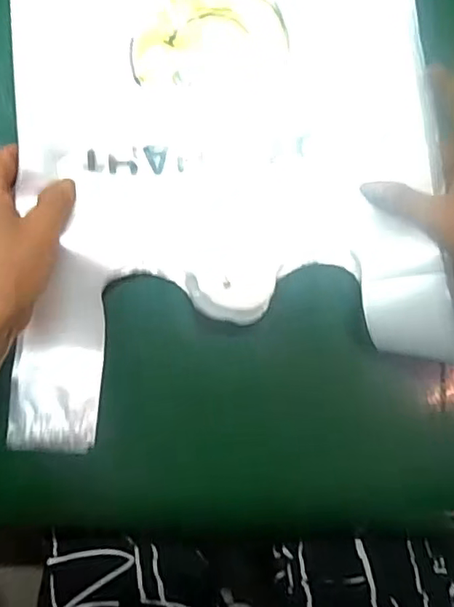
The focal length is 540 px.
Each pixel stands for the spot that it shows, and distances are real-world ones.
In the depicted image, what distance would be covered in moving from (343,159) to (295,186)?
40 millimetres

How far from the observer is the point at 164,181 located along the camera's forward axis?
40.1cm

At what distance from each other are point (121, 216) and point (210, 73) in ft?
0.430

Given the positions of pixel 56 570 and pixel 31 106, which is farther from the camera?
pixel 56 570

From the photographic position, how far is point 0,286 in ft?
1.045

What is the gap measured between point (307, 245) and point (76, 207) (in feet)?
0.566

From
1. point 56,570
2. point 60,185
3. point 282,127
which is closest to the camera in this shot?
point 60,185

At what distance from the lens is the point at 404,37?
1.262 ft

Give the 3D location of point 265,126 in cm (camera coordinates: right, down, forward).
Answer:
(3.0, -13.7, 40.5)

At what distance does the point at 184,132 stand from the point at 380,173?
14.9 cm

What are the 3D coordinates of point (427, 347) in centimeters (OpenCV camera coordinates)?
(13.4, 2.7, 37.5)

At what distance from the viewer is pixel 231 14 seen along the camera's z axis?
399mm

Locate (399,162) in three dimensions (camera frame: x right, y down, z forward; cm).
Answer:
(12.4, -10.2, 38.4)

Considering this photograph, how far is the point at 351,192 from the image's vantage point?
0.396m

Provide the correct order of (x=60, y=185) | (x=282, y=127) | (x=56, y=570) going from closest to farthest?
(x=60, y=185) < (x=282, y=127) < (x=56, y=570)

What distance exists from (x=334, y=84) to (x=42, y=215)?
0.235 metres

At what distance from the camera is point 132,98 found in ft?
1.310

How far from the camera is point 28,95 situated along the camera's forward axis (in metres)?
0.378

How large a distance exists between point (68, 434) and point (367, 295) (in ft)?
0.745

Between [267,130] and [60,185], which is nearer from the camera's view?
[60,185]

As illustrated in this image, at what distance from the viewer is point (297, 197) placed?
15.97 inches

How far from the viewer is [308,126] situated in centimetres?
40.3

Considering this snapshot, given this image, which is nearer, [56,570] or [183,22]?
[183,22]
